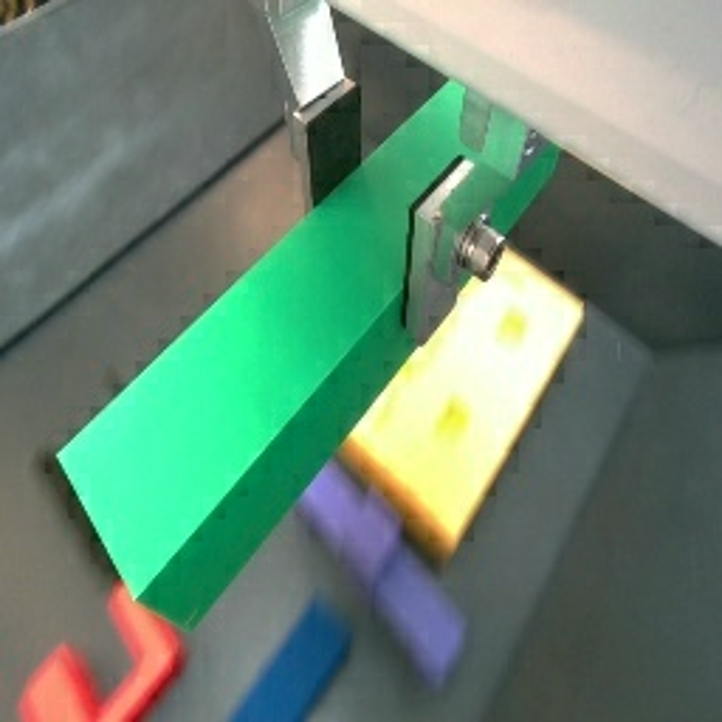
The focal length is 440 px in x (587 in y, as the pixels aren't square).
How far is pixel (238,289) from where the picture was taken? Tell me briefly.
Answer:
Roughly 13.7cm from the viewpoint.
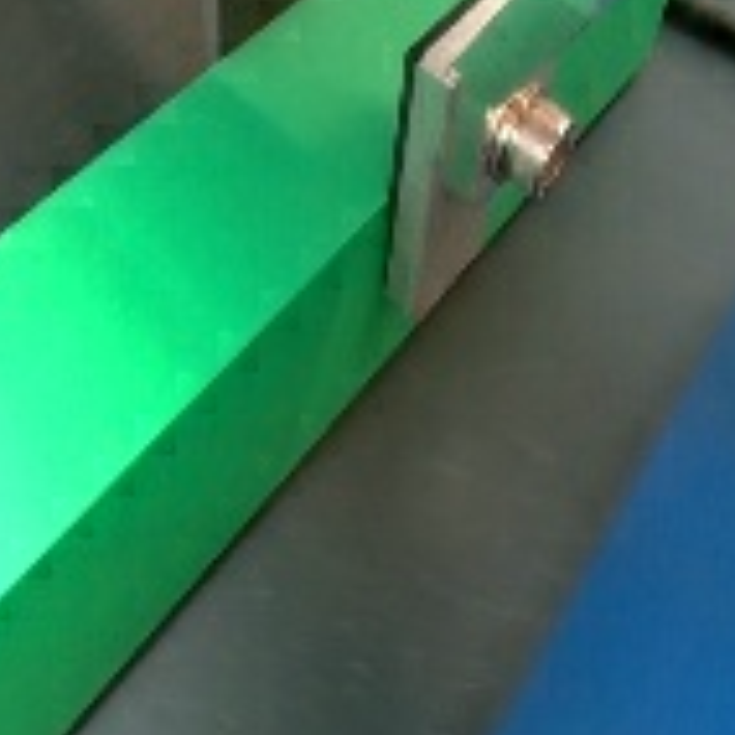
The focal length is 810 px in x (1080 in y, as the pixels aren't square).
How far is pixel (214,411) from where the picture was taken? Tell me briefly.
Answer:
Roughly 12.5cm from the viewpoint.
